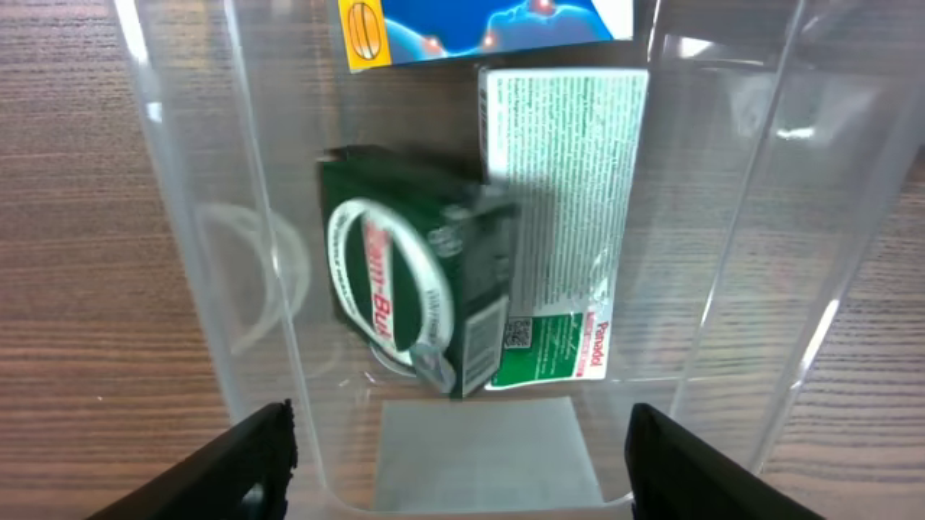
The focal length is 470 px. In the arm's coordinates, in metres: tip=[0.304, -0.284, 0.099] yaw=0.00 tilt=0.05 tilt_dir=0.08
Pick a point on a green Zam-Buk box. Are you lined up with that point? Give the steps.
Green Zam-Buk box: at (419, 224)
Going straight down, the gripper lands at: (453, 294)
Gap right in the picture ≈ -0.010 m
Gap up in the picture ≈ 0.022 m
Picture right, in the arm's axes = (cos(yaw), sin(yaw)) = (cos(0.00), sin(0.00)) = (1.000, 0.000)
Picture up, in the arm's axes = (-sin(yaw), cos(yaw)) = (0.000, 1.000)
Move = gap right × picture right + gap up × picture up = -0.010 × (1.000, 0.000) + 0.022 × (0.000, 1.000) = (-0.010, 0.022) m
Goal = tip + move = (0.304, -0.284) + (-0.010, 0.022) = (0.294, -0.262) m
Length of the move = √((-0.010)² + 0.022²) = 0.024 m
Lined up (within 0.02 m)? 0.024 ≥ 0.02, so no
